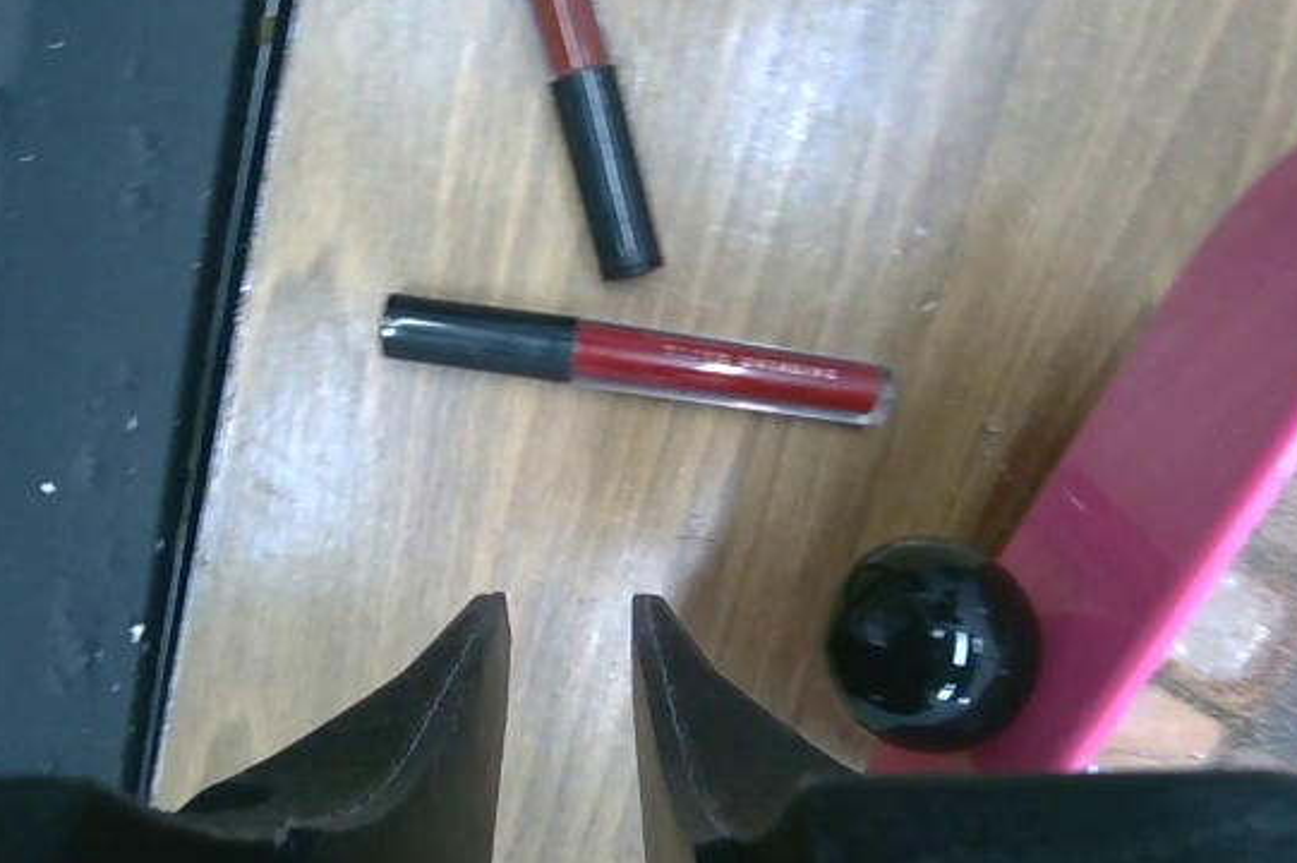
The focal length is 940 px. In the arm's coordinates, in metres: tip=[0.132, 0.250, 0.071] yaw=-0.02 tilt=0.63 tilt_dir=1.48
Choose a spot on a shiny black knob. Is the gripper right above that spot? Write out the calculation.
Shiny black knob: at (938, 636)
Going straight down, the gripper lands at: (565, 515)
Offset right in the picture ≈ 0.049 m
Offset up in the picture ≈ 0.005 m, ignoring height (the point only appears below the landing spot because of the viewpoint)
Picture right, in the arm's axes = (cos(yaw), sin(yaw)) = (cos(-0.02), sin(-0.02)) = (1.000, -0.020)
Picture up, in the arm's axes = (-sin(yaw), cos(yaw)) = (0.020, 1.000)
Move = offset right × picture right + offset up × picture up = 0.049 × (1.000, -0.020) + 0.005 × (0.020, 1.000) = (0.049, 0.004) m
Goal = tip + move = (0.132, 0.250) + (0.049, 0.004) = (0.181, 0.254) m
Length of the move = √(0.049² + 0.004²) = 0.049 m
Lined up (within 0.02 m)? 0.049 ≥ 0.02, so no
